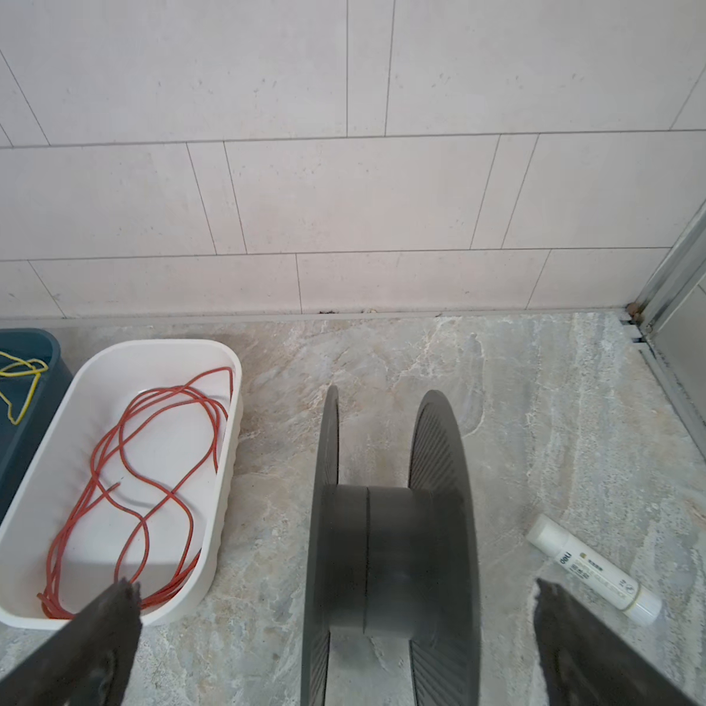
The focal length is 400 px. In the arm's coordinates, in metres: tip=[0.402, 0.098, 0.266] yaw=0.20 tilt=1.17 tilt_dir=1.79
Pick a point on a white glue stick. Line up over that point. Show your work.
White glue stick: pixel (551, 538)
Where the gripper would land: (342, 697)
Error right in the picture ≈ 0.176 m
Error up in the picture ≈ 0.095 m
Picture right, in the arm's axes = (cos(yaw), sin(yaw)) = (cos(0.20), sin(0.20)) = (0.980, 0.199)
Picture up, in the arm's axes = (-sin(yaw), cos(yaw)) = (-0.199, 0.980)
Move = error right × picture right + error up × picture up = 0.176 × (0.980, 0.199) + 0.095 × (-0.199, 0.980) = (0.154, 0.128) m
Goal = tip + move = (0.402, 0.098) + (0.154, 0.128) = (0.556, 0.226) m
Length of the move = √(0.154² + 0.128²) = 0.200 m
Already lined up (within 0.02 m)? 0.200 ≥ 0.02, so no
